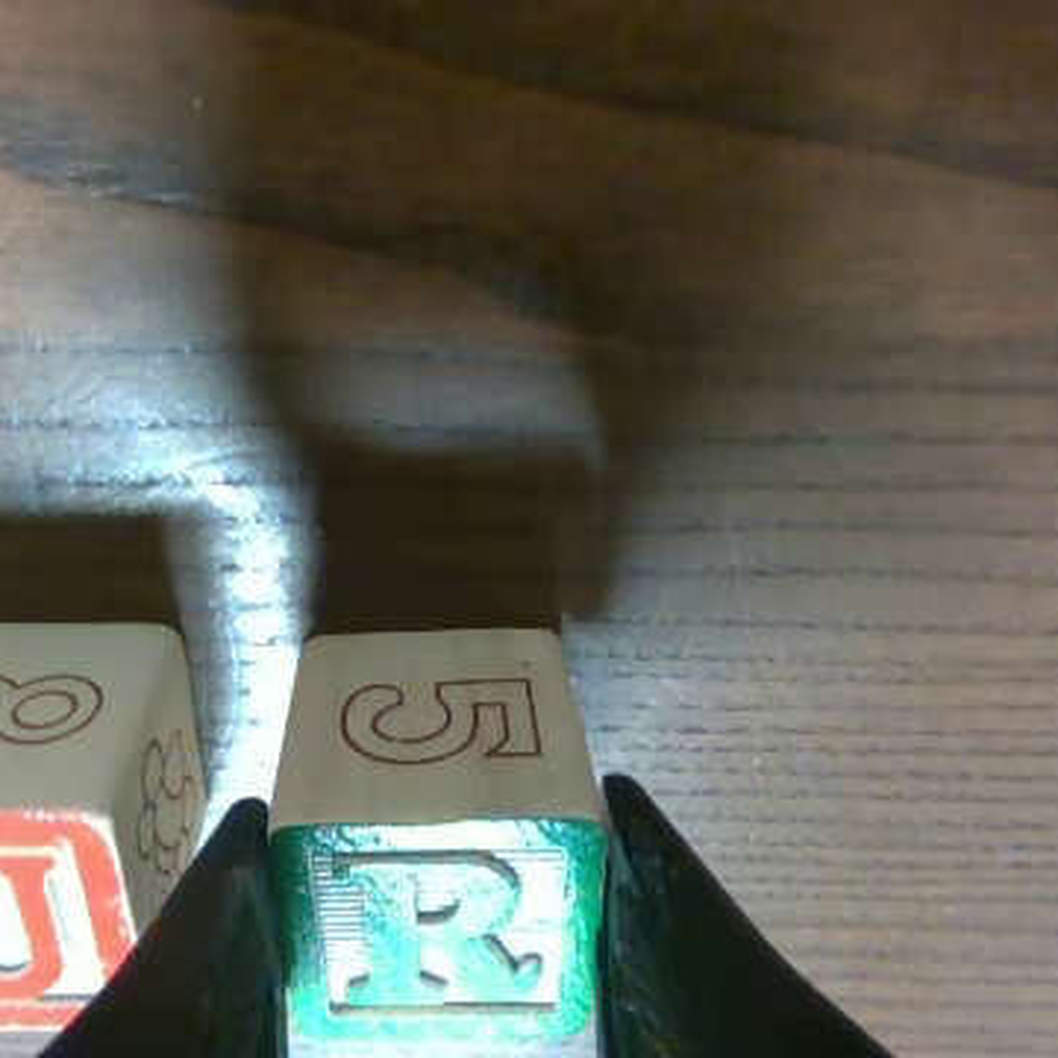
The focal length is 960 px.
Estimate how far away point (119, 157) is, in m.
0.086
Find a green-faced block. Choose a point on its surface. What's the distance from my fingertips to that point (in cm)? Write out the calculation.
Where the fingertips would meet: pixel (409, 875), depth ≈ 9.5 cm
Green-faced block: pixel (436, 818), depth ≈ 8.3 cm
Forward = object depth − fingertip depth = 8.3 − 9.5 = -1.2 cm
Right of the fingertips ≈ 0.2 cm
Down from the fingertips ≈ -0.9 cm
Total distance = √(forward² + right² + down²) = √((-1.2)² + 0.2² + (-0.9)²) = 1.5 cm
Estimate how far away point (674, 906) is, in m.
0.069
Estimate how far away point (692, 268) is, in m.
0.091
